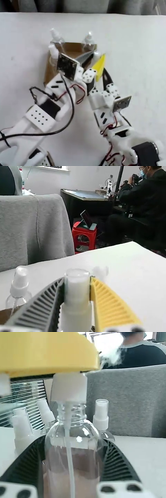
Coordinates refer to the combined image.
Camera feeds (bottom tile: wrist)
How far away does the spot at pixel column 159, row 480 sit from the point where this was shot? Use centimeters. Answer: 32.8 centimeters.
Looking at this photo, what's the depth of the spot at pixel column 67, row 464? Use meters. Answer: It's roughly 0.113 meters from the lens.
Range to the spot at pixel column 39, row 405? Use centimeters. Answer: About 28.0 centimeters from the camera.
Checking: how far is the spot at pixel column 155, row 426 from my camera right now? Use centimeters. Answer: 52.7 centimeters or so.
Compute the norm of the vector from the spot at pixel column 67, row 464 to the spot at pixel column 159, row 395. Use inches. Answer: Somewhere around 17.8 inches.
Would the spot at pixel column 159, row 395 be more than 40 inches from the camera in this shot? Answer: No.
